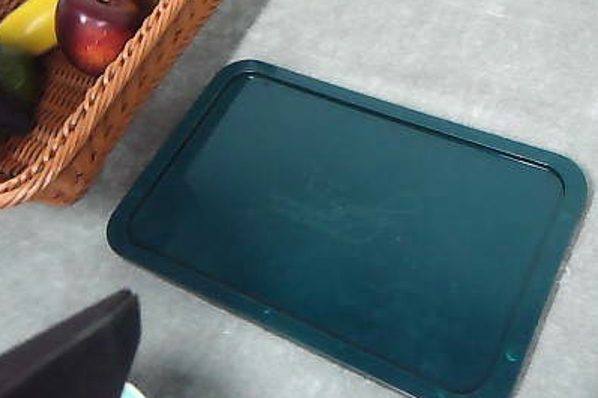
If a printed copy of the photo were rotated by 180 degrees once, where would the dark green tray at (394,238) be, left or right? left
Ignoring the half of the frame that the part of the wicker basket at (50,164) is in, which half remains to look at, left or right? right
